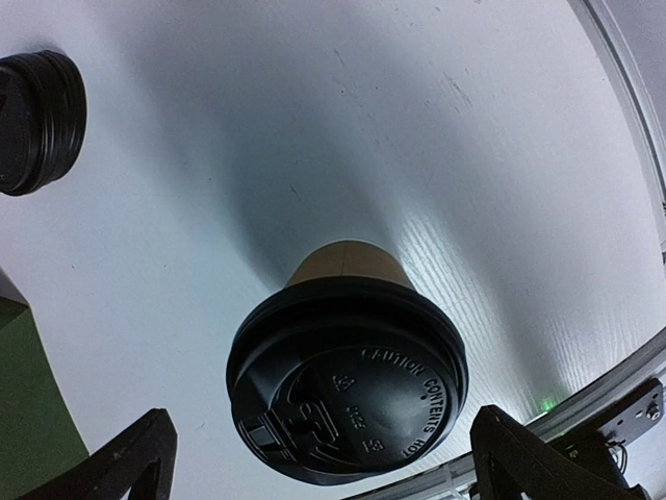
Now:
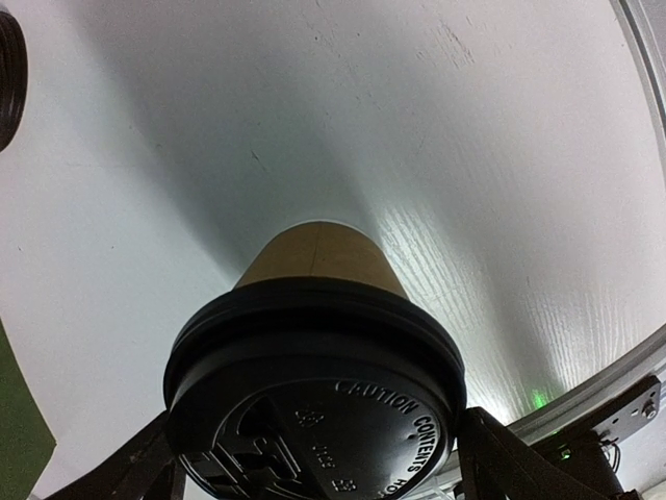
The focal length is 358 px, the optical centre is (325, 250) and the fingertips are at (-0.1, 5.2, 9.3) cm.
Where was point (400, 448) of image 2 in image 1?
[415, 407]
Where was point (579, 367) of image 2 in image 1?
[581, 371]
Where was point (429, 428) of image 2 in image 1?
[437, 389]
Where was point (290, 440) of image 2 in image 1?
[329, 405]
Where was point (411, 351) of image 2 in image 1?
[419, 332]
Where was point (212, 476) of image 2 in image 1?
[265, 444]
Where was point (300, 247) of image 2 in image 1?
[331, 258]
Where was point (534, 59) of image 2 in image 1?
[524, 101]
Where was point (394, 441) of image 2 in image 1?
[410, 401]
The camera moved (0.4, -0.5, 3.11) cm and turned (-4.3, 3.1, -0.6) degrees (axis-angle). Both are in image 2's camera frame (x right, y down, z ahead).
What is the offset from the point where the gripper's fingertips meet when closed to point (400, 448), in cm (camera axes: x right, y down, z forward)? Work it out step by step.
Same point in image 1: (415, 407)
Lens distortion: too large to triangulate
Depth ≈ 7.8 cm
Right of the camera ≈ 1.8 cm
Down from the camera ≈ 4.9 cm
From the fingertips = (right, down, depth) - fingertips = (1.8, 4.9, 7.8) - (-0.1, 5.2, 9.3) = (1.9, -0.3, -1.5) cm
Between the fingers? yes
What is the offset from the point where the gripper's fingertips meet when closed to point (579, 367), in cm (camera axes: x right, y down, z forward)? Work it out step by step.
Same point in image 1: (581, 371)
Lens distortion: too large to triangulate
Depth ≈ 20.1 cm
Right of the camera ≈ 18.0 cm
Down from the camera ≈ 8.2 cm
From the fingertips = (right, down, depth) - fingertips = (18.0, 8.2, 20.1) - (-0.1, 5.2, 9.3) = (18.1, 3.0, 10.8) cm
Between the fingers? no
